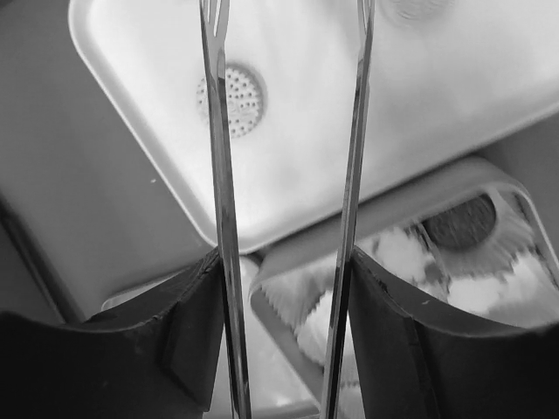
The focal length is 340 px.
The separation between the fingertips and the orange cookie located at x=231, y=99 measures 5.3 inches.
